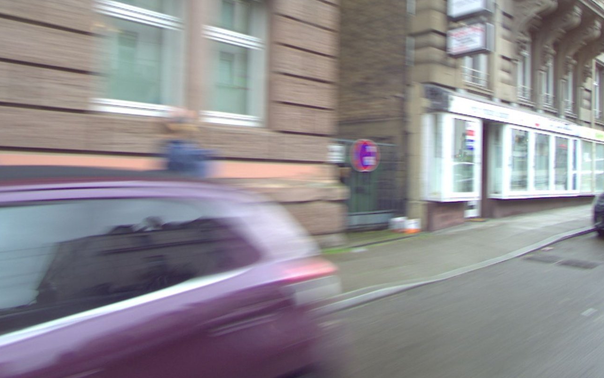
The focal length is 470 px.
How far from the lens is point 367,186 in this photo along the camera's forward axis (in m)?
9.28

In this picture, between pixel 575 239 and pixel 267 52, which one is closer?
pixel 267 52

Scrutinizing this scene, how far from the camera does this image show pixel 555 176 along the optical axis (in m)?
12.3

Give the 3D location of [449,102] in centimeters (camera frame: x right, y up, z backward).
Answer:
(282, 158, -889)

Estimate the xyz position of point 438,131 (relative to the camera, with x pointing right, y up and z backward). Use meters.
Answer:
(2.74, 1.12, -9.34)

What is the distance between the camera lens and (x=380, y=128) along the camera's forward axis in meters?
10.1

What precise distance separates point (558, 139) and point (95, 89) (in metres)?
12.6

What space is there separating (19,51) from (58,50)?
14.0 inches

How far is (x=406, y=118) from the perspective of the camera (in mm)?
9699

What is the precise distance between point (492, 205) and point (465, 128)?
202cm

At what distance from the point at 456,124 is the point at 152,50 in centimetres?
654

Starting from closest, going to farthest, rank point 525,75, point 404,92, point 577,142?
point 404,92 < point 525,75 < point 577,142

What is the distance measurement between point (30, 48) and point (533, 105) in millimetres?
11960

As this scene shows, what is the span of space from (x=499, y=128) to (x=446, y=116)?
109 inches

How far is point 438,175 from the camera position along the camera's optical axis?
9.39 metres

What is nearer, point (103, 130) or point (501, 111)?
point (103, 130)

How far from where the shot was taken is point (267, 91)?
21.9 ft

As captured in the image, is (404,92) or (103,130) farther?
(404,92)

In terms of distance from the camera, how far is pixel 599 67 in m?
16.5

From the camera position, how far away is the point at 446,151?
8.94 metres

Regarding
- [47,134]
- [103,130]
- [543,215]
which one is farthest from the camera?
[543,215]

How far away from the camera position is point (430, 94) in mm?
9227

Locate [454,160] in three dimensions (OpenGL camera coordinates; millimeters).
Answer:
(3177, 574, -9774)
